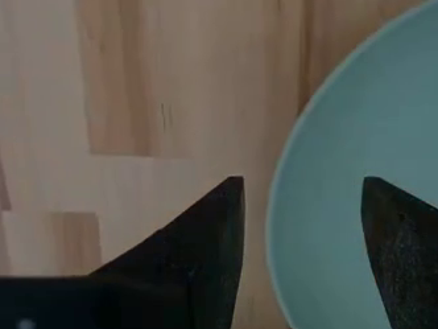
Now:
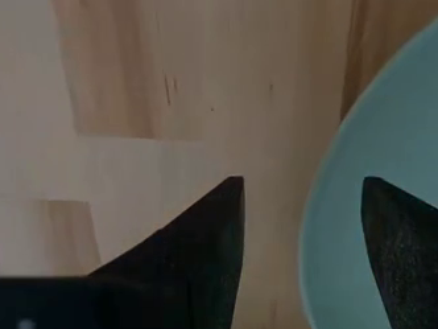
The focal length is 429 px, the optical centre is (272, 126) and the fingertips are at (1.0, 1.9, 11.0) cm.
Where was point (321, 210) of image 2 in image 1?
[284, 208]
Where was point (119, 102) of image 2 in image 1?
[125, 128]
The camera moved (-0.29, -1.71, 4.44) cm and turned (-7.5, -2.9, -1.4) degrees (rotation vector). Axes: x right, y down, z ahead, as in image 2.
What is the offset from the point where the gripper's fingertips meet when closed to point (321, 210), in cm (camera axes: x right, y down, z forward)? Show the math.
Match in image 1: (284, 208)
Lens distortion: small
Corrected for the turn = (284, 208) rotated by (7.5, 2.9, 1.4) degrees = (304, 152)
Parallax in y = 152 − 210 = -58 px
Pixels from centre = 152 − 126 = 26 px
Depth = (focal length × move down − pixels from centre × move ahead) / parallax = (429 × (-1.71) − 26 × 4.44) / (-58) = (-733.59 − 115.44) / (-58) = -849.03 / (-58) = 14.6 cm
Right of the camera = (x − centre x) × depth / focal length = (321 − 272) × 14.6 / 429 = 1.7 cm
Down from the camera = (y − centre y) × depth / focal length = (210 − 126) × 14.6 / 429 = 2.9 cm
From the fingertips = (right, down, depth) − fingertips = (1.7, 2.9, 14.6) − (1.0, 1.9, 11.0) = (0.7, 1.0, 3.6) cm
Would closing now pinch that exact spot? no
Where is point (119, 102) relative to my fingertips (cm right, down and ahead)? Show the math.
Match in image 1: (125, 128)
Lens distortion: small
Corrected for the turn = (125, 128) rotated by (7.5, 2.9, 1.4) degrees = (148, 69)
Parallax in y = 69 − 102 = -33 px
Pixels from centre = 69 − 126 = -57 px
Depth = (focal length × move down − pixels from centre × move ahead) / parallax = (429 × (-1.71) − (-57) × 4.44) / (-33) = (-733.59 − (-253.08)) / (-33) = -480.51 / (-33) = 14.6 cm
Right of the camera = (x − centre x) × depth / focal length = (119 − 272) × 14.6 / 429 = -5.2 cm
Down from the camera = (y − centre y) × depth / focal length = (102 − 126) × 14.6 / 429 = -0.8 cm
From the fingertips = (right, down, depth) − fingertips = (-5.2, -0.8, 14.6) − (1.0, 1.9, 11.0) = (-6.2, -2.7, 3.6) cm
Would closing now pinch that exact spot? no
